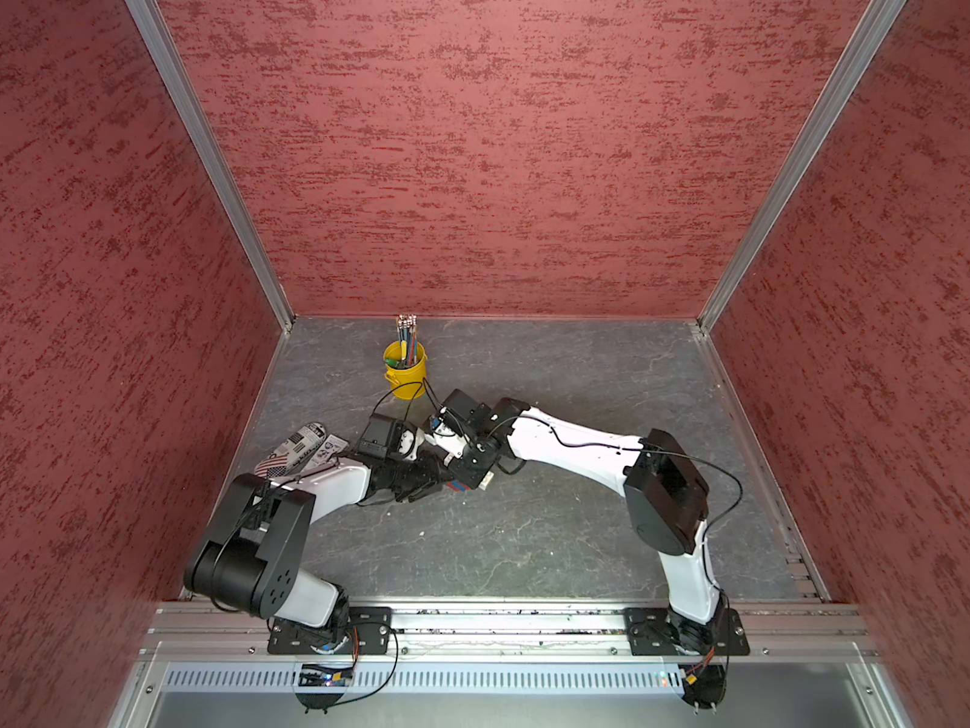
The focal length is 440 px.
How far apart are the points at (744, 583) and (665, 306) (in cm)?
70.5
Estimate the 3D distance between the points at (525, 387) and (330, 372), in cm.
49.6
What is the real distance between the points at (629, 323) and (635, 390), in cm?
22.6
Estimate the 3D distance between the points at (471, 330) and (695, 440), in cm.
61.8
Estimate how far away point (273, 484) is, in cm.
50.2
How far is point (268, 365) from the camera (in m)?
1.194
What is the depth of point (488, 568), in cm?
82.6
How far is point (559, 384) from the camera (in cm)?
109.5
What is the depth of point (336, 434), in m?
0.994
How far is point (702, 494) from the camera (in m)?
0.536
